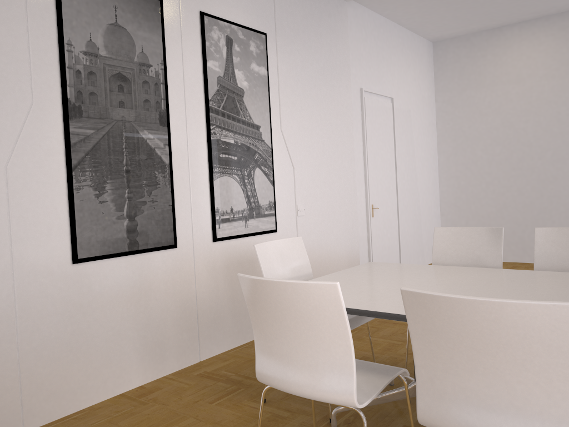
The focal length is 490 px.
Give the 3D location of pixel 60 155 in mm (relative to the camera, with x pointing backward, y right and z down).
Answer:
(-2896, -1315, -277)

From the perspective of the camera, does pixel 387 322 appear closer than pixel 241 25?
No

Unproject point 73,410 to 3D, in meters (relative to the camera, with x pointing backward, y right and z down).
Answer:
(-2.92, -1.25, 1.23)

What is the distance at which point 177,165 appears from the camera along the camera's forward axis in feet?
11.7

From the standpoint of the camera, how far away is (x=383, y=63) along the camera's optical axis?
6548 millimetres

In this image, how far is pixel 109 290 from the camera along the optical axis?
3.12 meters

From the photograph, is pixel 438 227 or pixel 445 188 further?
pixel 445 188

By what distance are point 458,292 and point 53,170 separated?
2.31m

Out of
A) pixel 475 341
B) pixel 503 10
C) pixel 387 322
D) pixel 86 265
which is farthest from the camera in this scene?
pixel 503 10

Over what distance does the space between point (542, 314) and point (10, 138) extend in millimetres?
2652

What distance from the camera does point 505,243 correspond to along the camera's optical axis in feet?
24.3

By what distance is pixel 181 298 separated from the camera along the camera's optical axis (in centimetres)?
358

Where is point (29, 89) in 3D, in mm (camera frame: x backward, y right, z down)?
(-2764, -1432, -639)

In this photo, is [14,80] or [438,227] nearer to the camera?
[14,80]

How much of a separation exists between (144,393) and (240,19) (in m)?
2.98

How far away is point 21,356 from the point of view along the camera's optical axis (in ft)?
8.84

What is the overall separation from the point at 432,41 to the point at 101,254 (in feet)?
21.7

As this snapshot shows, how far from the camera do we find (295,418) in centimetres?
270

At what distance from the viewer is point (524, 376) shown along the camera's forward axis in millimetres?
1365

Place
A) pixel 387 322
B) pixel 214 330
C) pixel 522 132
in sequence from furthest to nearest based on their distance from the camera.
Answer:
pixel 522 132 → pixel 387 322 → pixel 214 330

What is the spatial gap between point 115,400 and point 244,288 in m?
1.68

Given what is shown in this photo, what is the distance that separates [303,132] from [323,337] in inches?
128

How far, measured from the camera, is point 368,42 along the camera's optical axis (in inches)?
246
